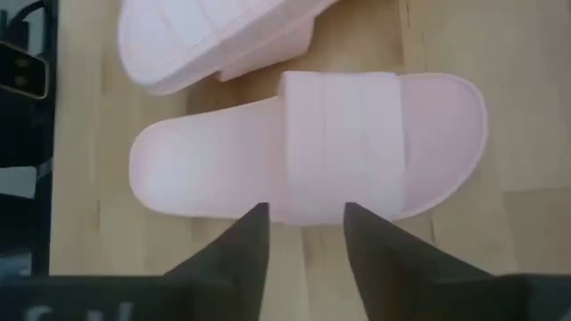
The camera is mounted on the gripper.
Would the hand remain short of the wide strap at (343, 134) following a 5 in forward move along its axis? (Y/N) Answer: N
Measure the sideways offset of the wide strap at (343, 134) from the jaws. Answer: Right: 0.9 in
